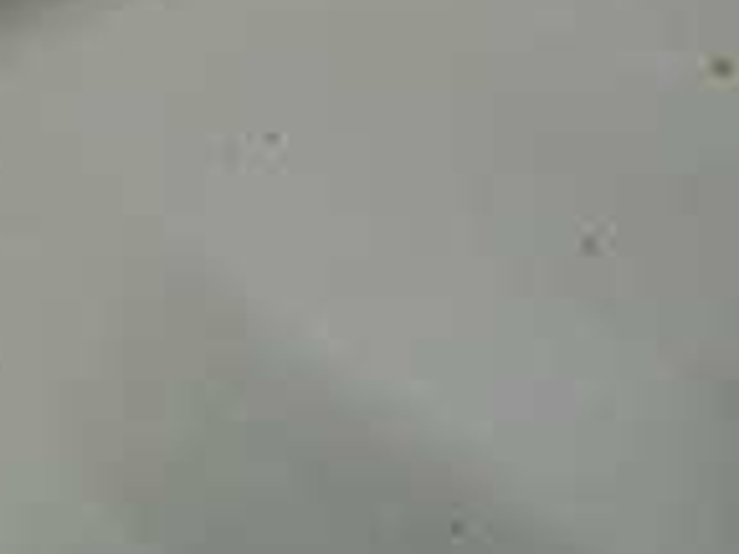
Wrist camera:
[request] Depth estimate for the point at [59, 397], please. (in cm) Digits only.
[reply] 13.2
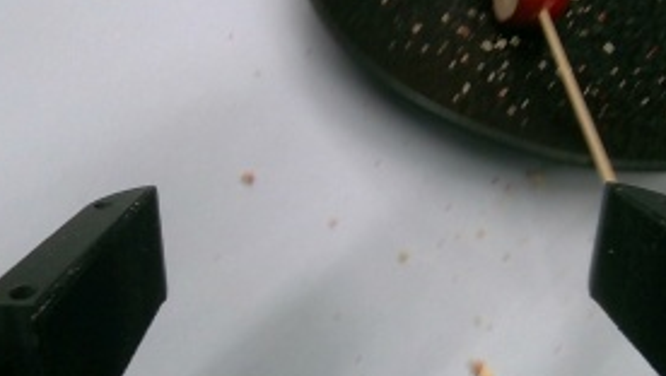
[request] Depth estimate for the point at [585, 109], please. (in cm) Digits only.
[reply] 17.6
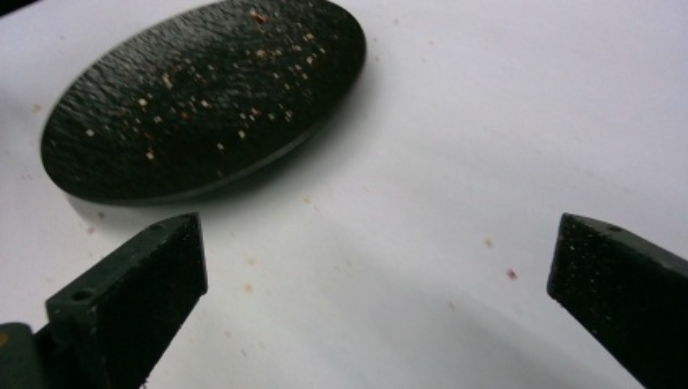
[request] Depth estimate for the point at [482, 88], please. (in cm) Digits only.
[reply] 20.4
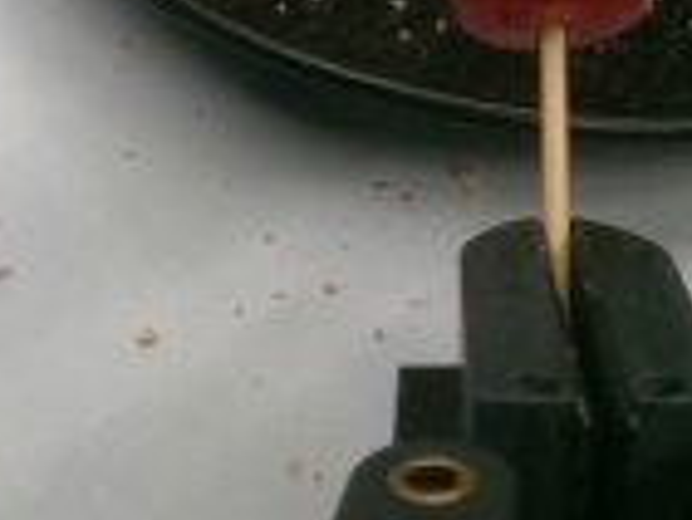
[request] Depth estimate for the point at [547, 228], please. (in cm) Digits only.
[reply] 10.5
